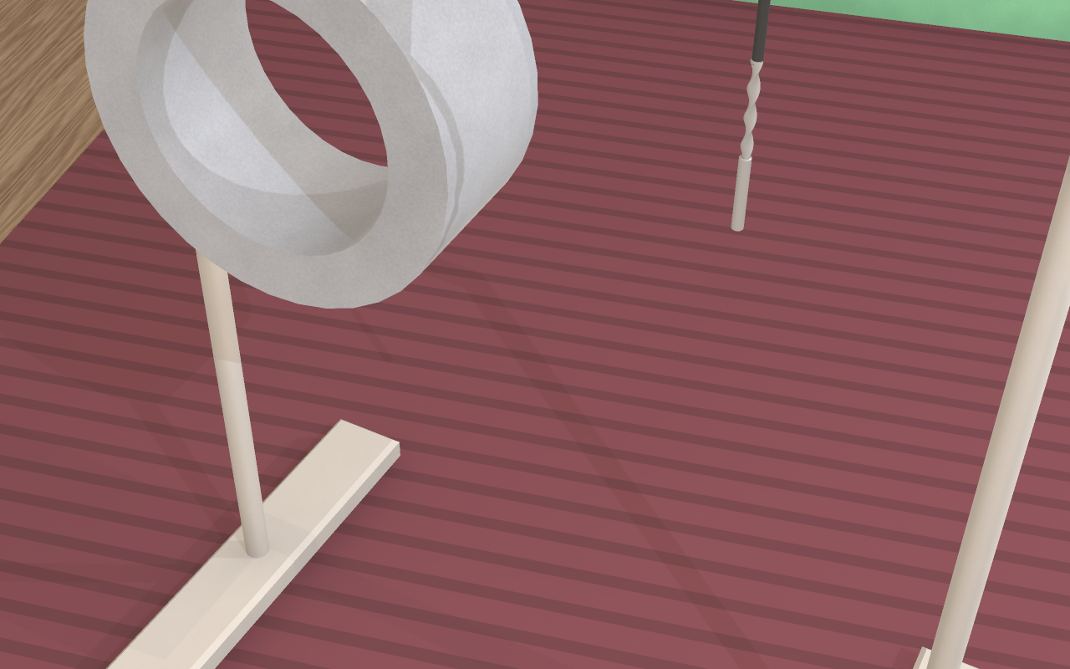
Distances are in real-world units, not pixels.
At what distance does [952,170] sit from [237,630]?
0.48 meters

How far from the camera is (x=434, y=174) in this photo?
35.8 centimetres

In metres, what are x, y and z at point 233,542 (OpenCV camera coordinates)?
(-0.119, 0.082, 0.588)

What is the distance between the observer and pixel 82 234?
771 mm

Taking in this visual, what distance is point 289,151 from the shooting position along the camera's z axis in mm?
429

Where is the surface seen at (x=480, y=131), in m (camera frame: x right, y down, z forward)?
(-0.013, -0.050, 0.366)

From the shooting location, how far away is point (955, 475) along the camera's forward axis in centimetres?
64.1

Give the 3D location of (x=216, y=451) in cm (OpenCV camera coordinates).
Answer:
(-13.8, 5.1, 64.8)

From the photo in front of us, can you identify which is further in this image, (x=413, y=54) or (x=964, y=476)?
(x=964, y=476)

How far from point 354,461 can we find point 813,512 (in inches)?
7.59

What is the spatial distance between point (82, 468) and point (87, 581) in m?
0.07

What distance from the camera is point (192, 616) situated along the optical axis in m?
0.56

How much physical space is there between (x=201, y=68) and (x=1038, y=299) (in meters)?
0.23

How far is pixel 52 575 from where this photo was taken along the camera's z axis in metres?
0.59

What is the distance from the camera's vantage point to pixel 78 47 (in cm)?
238.9

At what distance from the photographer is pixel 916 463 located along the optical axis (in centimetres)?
64.6

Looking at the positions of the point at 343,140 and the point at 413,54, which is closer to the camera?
the point at 413,54

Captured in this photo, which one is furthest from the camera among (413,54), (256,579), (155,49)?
(256,579)

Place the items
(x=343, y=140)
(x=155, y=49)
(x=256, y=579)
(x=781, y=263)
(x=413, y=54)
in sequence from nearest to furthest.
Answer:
1. (x=413, y=54)
2. (x=155, y=49)
3. (x=256, y=579)
4. (x=781, y=263)
5. (x=343, y=140)

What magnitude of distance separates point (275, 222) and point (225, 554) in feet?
0.70

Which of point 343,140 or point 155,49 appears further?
point 343,140

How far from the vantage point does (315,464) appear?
24.48 inches

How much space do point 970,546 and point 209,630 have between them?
0.943ft
